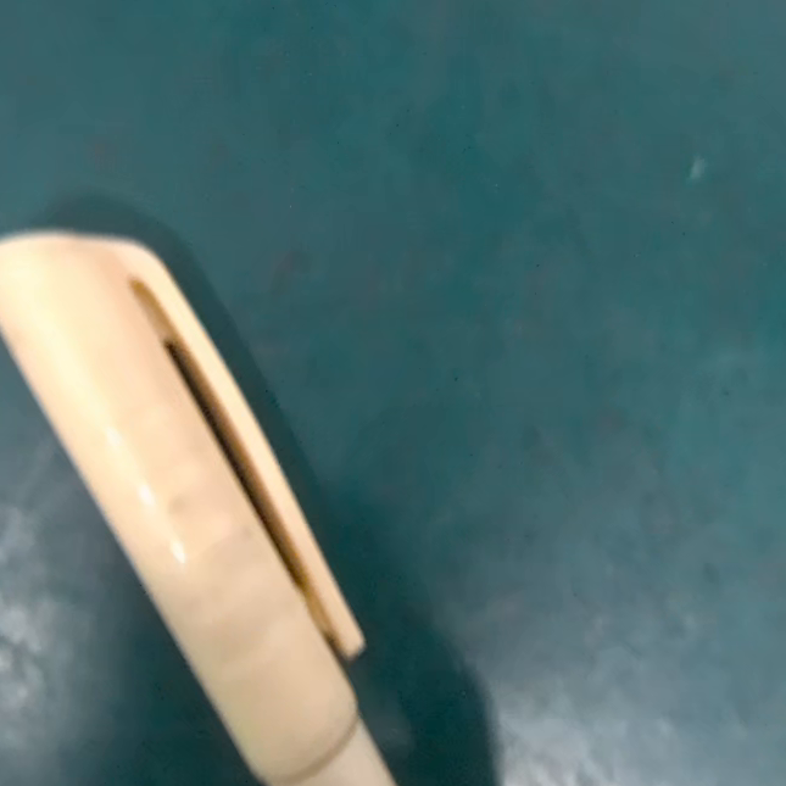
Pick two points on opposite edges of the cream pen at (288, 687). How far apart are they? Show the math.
True size ≈ 1.8 cm
Edges: (225, 724), (362, 645)
Size in pixels = √((362 − 225)² + (724 − 645)²) = 158 px
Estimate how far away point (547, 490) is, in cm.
10.0
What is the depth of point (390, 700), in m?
0.099
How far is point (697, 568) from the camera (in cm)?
10.4
